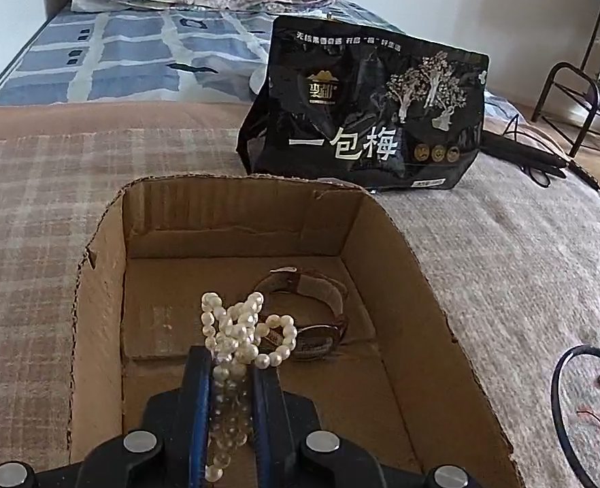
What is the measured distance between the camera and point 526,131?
0.68 metres

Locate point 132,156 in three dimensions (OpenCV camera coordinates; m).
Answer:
(-0.152, -0.081, 0.358)

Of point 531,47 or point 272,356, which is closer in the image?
point 272,356

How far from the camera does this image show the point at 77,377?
0.462ft

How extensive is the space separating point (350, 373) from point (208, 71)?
0.49 m

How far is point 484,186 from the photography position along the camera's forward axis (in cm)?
46.2

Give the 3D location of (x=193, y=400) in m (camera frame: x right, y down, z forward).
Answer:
(-0.024, 0.036, 0.090)

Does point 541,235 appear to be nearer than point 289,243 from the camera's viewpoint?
No

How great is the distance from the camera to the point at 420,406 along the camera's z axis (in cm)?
21.3

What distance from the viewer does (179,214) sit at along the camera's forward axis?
256 millimetres

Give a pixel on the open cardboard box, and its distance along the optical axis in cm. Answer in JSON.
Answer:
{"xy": [430, 301], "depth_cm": 21.8}

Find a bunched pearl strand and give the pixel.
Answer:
(237,332)

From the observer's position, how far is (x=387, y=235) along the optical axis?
10.17 inches

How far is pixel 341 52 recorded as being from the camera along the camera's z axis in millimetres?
307

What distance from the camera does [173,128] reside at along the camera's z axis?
40.5 centimetres

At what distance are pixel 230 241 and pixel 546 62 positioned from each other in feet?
7.94

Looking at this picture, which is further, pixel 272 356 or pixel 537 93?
pixel 537 93

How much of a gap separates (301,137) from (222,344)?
24.1 centimetres

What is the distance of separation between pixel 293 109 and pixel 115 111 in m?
0.22
